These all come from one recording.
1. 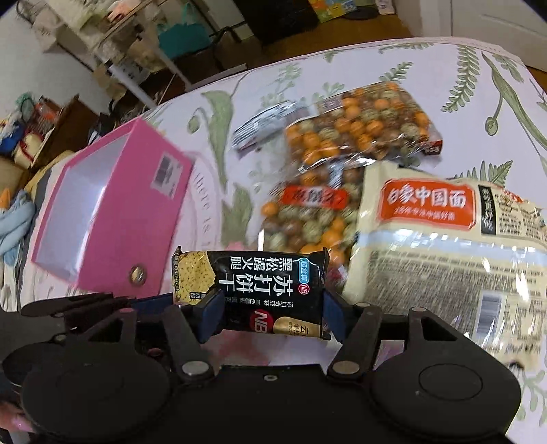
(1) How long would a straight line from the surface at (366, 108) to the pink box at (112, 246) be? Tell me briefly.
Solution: roughly 0.283 m
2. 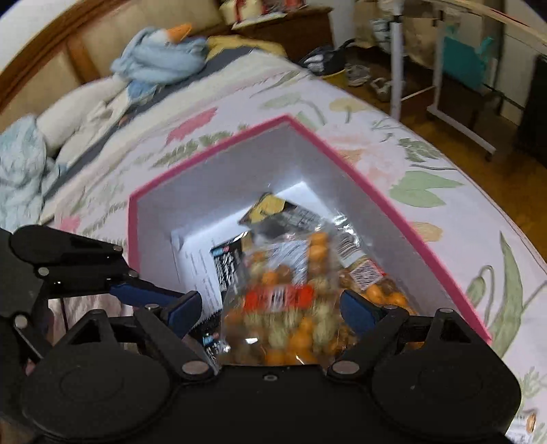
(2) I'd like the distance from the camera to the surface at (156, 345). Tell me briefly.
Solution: Somewhere near 0.064 m.
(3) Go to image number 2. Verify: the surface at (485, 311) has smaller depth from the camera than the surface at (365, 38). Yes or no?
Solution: Yes.
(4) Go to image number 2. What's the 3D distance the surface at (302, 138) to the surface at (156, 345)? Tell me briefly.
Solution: Close to 0.249 m.
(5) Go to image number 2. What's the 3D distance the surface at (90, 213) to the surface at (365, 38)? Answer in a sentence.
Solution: I get 1.679 m.
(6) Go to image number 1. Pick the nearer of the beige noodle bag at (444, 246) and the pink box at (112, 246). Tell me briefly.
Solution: The beige noodle bag, it seems.
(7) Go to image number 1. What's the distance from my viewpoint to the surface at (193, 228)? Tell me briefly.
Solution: 0.292 m, roughly.
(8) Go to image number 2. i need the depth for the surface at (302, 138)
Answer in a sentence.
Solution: I'd say 0.260 m.
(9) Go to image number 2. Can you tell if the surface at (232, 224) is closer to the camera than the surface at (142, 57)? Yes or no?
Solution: Yes.
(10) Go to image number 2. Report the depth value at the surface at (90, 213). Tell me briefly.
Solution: About 0.472 m.
